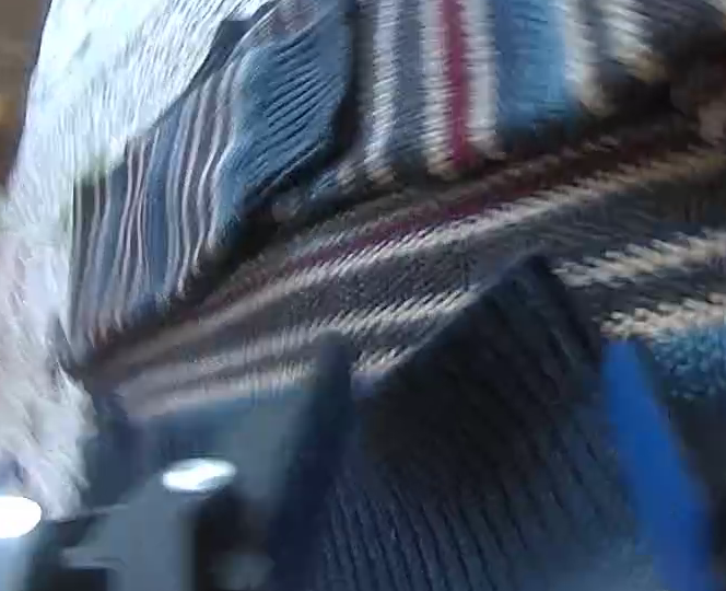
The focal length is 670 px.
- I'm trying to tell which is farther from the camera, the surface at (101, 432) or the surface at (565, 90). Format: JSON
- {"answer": "surface at (101, 432)"}
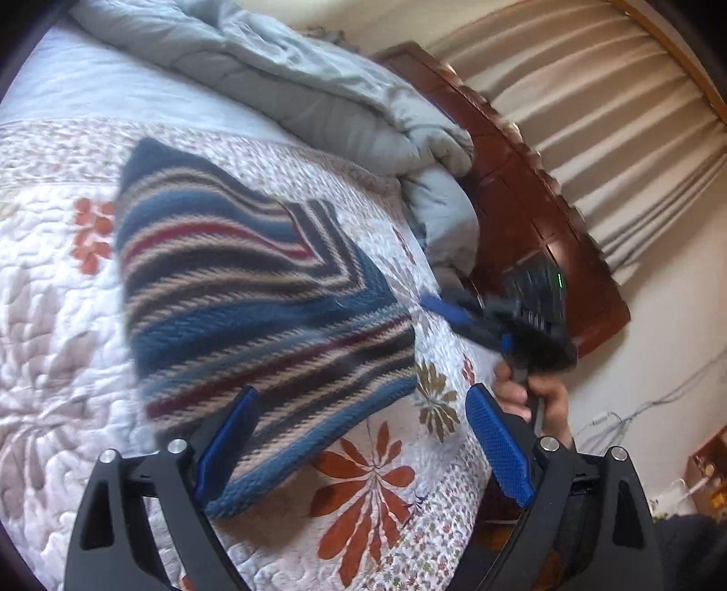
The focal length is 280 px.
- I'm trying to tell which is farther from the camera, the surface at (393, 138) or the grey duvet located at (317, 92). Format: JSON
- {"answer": "surface at (393, 138)"}
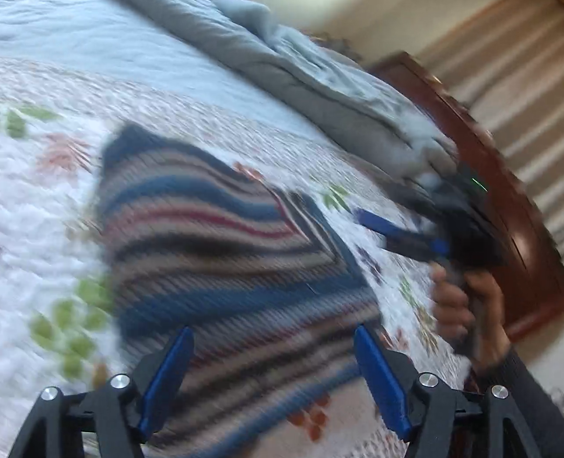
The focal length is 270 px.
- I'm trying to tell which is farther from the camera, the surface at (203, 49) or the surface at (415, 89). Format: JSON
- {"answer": "surface at (415, 89)"}
